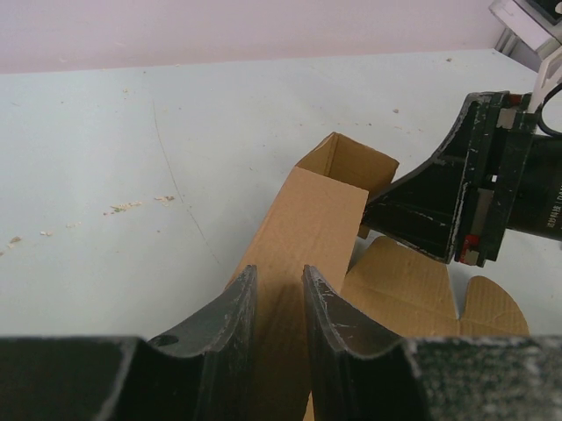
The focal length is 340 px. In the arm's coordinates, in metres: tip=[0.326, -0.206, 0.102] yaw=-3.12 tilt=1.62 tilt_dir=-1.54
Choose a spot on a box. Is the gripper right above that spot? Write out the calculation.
Box: at (309, 227)
Spot straight below the gripper: (276, 271)
Gap right in the image ≈ 0.017 m
Gap up in the image ≈ 0.029 m
Image right, in the arm's axes = (cos(yaw), sin(yaw)) = (cos(-3.12), sin(-3.12)) = (-1.000, -0.022)
Image up, in the arm's axes = (-sin(yaw), cos(yaw)) = (0.022, -1.000)
Move = gap right × image right + gap up × image up = 0.017 × (-1.000, -0.022) + 0.029 × (0.022, -1.000) = (-0.016, -0.029) m
Target = tip + move = (0.326, -0.206) + (-0.016, -0.029) = (0.310, -0.235) m
Distance to move = √((-0.016)² + (-0.029)²) = 0.033 m
Lined up (within 0.02 m)? 0.033 ≥ 0.02, so no
